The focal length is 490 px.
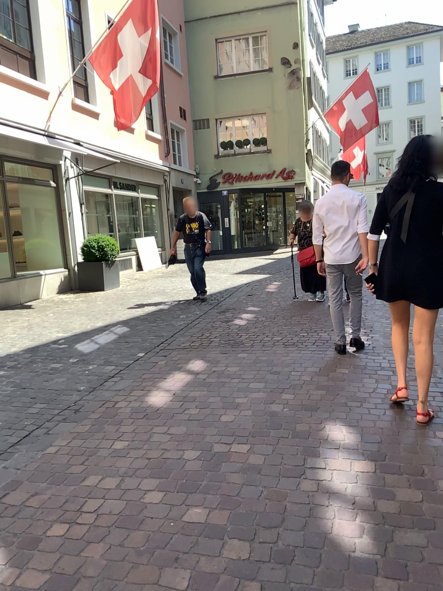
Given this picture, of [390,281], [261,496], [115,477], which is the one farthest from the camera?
[390,281]

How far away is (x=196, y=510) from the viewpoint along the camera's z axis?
7.37 feet

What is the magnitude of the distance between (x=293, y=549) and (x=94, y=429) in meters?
1.71

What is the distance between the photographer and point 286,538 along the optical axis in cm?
202

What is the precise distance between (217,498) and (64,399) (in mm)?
1962

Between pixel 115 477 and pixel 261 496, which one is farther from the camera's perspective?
pixel 115 477

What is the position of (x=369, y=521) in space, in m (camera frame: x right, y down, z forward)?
(0.63, 0.97, 2.10)

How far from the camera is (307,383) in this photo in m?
3.86

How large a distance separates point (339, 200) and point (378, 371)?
154 centimetres

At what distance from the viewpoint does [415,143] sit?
280cm

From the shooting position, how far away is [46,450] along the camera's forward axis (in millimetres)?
2982

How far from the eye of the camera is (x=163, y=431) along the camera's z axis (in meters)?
3.12

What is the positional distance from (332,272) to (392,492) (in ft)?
8.32

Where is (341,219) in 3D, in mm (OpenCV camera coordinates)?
(1069, -668, 4422)

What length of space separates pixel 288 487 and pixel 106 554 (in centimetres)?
90

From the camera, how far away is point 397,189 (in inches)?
115

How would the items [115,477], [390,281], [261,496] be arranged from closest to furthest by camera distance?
[261,496], [115,477], [390,281]

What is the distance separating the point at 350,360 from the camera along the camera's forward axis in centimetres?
438

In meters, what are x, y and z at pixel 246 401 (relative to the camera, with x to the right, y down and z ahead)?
(0.18, 0.77, 3.53)

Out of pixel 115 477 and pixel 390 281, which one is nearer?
pixel 115 477

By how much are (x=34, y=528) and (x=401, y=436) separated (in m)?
2.02

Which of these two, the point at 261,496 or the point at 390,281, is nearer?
the point at 261,496

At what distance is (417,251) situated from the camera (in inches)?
113
